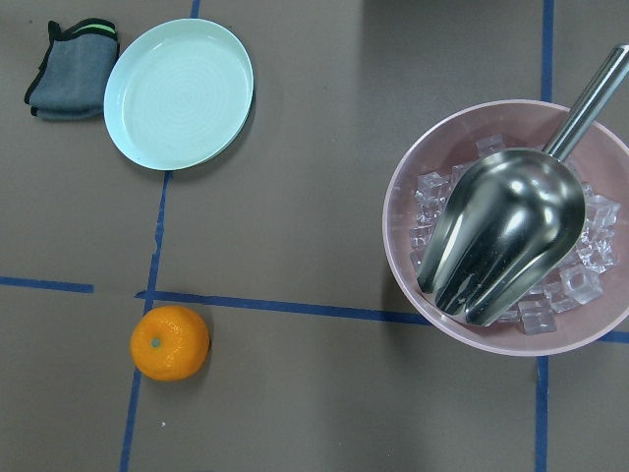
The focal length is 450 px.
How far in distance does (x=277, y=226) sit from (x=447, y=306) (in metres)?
0.199

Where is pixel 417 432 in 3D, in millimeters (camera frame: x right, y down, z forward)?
(95, 184, 424)

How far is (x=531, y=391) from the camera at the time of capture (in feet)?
1.345

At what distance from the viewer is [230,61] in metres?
0.530

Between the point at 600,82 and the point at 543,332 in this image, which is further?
the point at 543,332

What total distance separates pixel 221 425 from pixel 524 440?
28.8cm

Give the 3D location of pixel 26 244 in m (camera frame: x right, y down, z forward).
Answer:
(-0.351, 0.012, 0.549)

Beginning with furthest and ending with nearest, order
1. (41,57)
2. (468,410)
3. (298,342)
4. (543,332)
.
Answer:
(41,57) > (298,342) > (468,410) > (543,332)

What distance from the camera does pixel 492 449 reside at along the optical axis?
0.408m

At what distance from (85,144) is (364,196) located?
0.351m

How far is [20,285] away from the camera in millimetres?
540

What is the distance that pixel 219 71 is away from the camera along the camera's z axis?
531 mm

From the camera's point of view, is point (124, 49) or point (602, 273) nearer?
point (602, 273)

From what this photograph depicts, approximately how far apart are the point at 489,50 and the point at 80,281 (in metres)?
0.519

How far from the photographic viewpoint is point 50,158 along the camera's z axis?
22.19 inches

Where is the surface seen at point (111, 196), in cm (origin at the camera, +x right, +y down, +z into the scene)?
(-24.1, -4.5, 53.6)

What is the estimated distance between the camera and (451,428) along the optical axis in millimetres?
418

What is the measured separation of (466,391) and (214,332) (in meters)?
0.257

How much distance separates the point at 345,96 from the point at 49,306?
41.5cm

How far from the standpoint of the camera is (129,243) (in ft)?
1.708

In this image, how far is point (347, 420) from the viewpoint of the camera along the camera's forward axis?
1.437ft

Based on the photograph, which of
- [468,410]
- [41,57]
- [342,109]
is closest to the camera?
[468,410]
